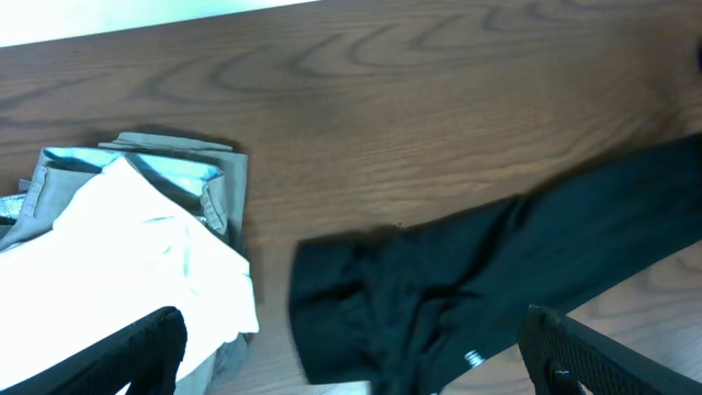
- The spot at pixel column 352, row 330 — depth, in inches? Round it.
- 17 in
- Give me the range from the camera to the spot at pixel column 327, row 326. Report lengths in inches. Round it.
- 17 in
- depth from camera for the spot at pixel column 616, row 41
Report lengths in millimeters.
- 616 mm
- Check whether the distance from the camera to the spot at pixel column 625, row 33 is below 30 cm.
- No
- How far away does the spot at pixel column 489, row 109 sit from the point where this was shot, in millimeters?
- 550 mm
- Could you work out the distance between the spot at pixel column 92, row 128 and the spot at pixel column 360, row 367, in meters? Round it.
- 0.46 m
